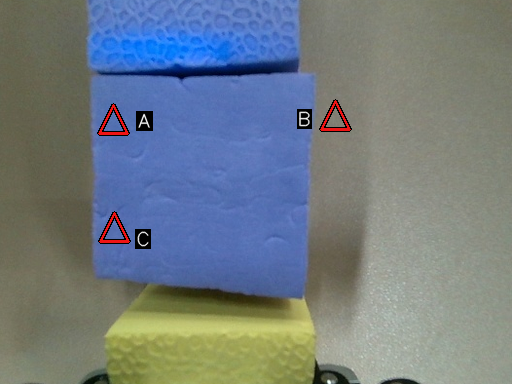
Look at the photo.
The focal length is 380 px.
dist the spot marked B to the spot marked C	97 mm
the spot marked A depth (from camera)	104 mm
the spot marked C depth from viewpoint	107 mm
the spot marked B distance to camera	155 mm
